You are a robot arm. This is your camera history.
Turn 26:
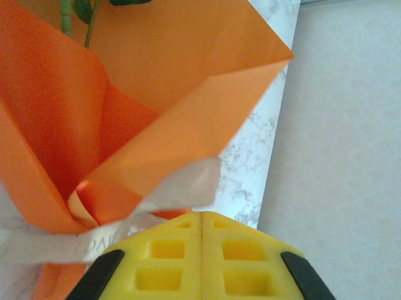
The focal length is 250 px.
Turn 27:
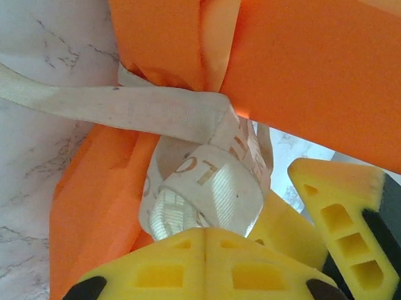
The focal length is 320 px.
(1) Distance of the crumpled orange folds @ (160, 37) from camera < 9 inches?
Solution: yes
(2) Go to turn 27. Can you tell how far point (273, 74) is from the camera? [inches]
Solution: 4.8 inches
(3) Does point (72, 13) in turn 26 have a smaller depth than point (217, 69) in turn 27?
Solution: no
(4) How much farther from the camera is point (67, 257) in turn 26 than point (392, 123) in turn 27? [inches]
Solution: 2.4 inches
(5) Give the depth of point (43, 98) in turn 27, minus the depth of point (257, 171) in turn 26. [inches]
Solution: -17.1 inches
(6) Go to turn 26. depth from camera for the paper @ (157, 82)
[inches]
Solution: 9.3 inches
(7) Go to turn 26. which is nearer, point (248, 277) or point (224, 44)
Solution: point (248, 277)
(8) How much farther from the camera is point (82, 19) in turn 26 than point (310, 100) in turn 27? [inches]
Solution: 2.8 inches
